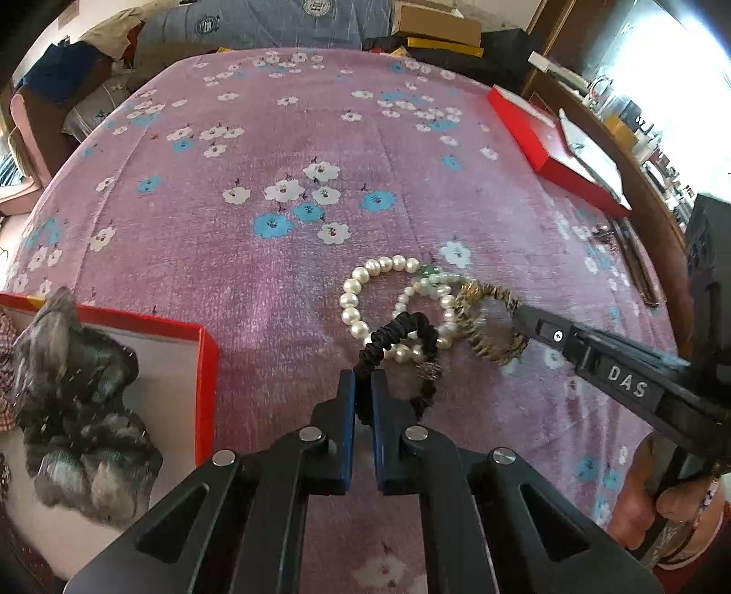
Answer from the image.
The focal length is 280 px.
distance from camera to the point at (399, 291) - 0.17 metres
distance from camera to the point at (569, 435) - 0.15 metres
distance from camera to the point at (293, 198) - 0.18 metres
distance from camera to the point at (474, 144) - 0.27 metres
